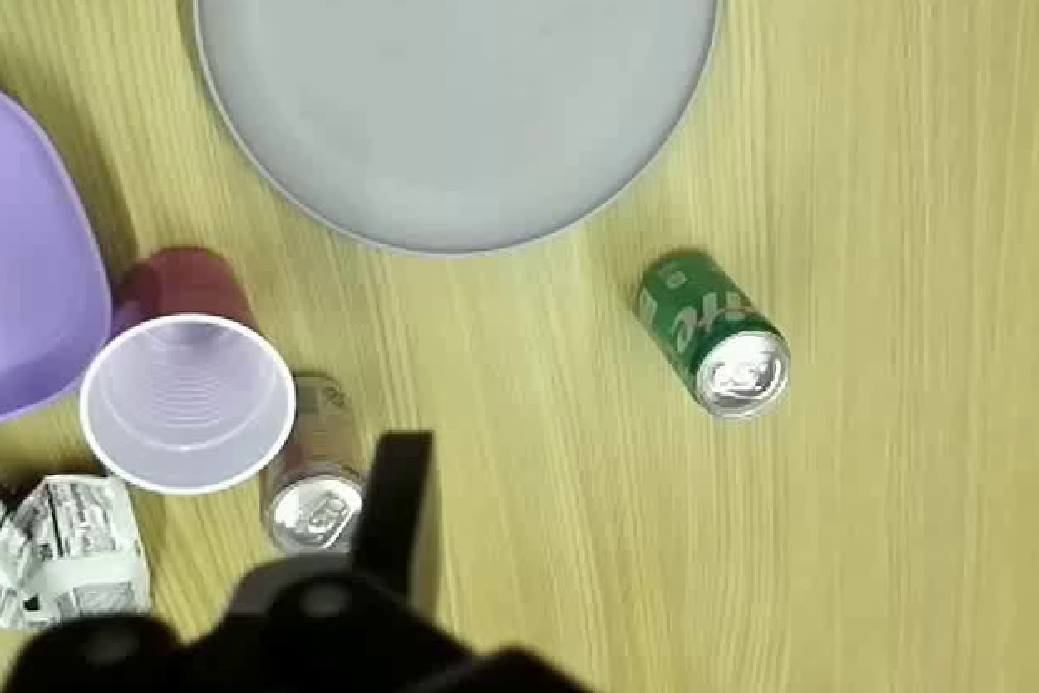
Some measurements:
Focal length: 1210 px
Jaw opening for the green Sprite can @ (720, 344) (cm)? -> 5.2 cm
